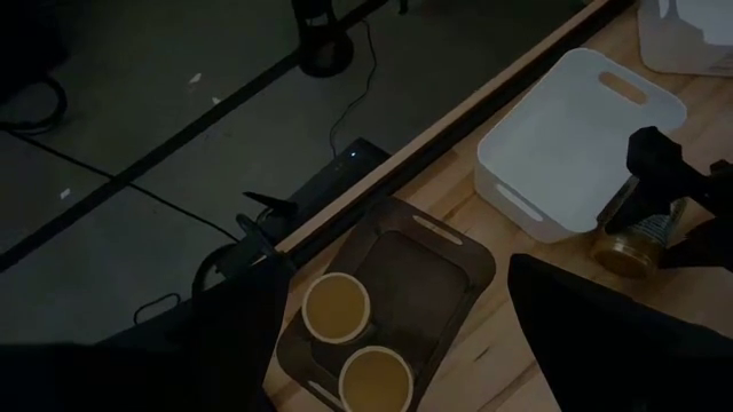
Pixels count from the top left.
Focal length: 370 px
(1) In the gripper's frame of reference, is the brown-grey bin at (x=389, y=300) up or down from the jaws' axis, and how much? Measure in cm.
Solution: Down by 18.5 centimetres.
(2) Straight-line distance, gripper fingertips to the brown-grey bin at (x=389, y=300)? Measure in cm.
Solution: 32.2 centimetres.
